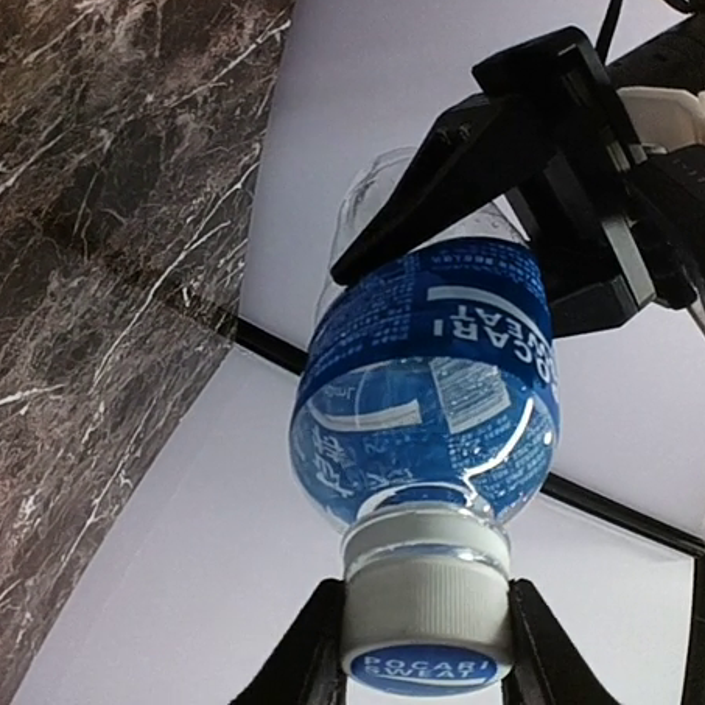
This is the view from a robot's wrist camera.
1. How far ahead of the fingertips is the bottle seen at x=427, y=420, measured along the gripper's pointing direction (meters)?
0.026 meters
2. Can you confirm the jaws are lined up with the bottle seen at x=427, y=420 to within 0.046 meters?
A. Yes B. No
A.
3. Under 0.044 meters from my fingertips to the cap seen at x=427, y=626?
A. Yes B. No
A.
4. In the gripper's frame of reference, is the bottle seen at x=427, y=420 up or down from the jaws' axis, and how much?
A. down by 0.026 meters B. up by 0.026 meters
B.
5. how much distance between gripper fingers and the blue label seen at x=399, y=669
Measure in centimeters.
1.7 centimeters
